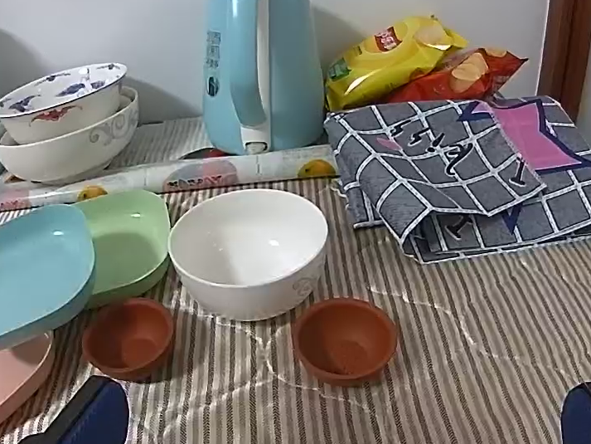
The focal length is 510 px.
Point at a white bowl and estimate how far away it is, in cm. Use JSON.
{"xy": [245, 252], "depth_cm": 42.6}
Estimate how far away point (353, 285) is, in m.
0.421
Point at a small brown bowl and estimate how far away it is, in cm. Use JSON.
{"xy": [346, 339], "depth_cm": 36.6}
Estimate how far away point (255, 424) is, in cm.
32.0
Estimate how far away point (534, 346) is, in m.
0.367
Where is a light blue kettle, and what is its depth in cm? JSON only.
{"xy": [264, 69], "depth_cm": 49.0}
